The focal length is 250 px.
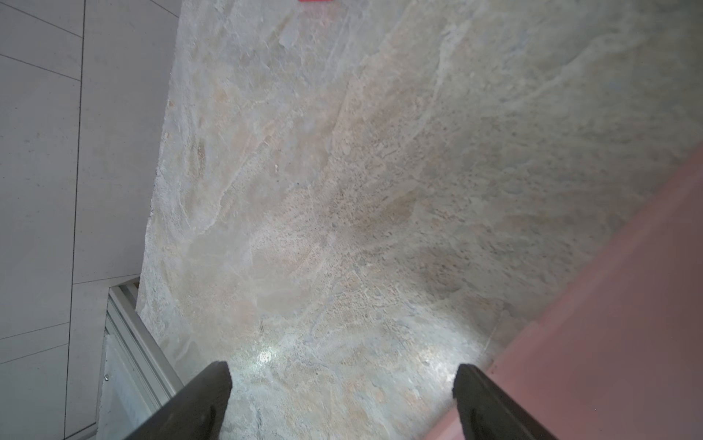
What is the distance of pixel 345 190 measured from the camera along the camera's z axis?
0.150 m

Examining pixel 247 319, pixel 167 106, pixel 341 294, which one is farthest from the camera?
pixel 167 106

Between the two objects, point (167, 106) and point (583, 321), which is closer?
point (583, 321)

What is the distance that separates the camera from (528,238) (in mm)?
103

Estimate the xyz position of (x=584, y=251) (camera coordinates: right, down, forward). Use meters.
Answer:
(0.094, 0.007, 0.095)

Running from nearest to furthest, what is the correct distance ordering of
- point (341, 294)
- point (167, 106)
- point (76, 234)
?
point (341, 294), point (167, 106), point (76, 234)

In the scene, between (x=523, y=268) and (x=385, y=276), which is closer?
(x=523, y=268)

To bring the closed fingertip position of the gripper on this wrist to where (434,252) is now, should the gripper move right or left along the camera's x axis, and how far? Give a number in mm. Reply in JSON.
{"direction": "right", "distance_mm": 46}

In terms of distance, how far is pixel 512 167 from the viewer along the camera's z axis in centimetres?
10.5

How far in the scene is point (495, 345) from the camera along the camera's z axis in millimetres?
113

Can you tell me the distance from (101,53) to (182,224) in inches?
7.80

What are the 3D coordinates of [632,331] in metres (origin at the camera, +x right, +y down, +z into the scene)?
(0.106, 0.033, 0.089)

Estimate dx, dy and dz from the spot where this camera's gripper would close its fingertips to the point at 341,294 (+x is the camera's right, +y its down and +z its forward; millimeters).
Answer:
(0, -14, 61)

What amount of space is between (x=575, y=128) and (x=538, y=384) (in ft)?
0.321

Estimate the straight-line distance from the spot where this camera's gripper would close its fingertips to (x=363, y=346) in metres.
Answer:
0.059

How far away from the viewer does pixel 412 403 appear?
0.447 feet

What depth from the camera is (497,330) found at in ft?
0.367

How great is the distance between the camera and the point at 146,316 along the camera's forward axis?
0.319 meters

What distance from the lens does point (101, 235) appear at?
0.342 m

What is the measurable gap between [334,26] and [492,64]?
9.2cm

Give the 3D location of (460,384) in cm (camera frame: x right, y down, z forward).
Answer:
(4.4, 5.3, 9.1)

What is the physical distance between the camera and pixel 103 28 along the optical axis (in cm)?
26.1

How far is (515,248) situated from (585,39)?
0.247ft

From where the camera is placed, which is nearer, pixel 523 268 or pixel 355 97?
pixel 523 268

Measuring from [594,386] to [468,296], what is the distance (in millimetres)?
52

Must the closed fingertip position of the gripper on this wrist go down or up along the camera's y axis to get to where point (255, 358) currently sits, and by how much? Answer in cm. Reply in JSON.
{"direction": "down", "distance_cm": 4.8}

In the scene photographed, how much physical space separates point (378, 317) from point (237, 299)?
0.434ft
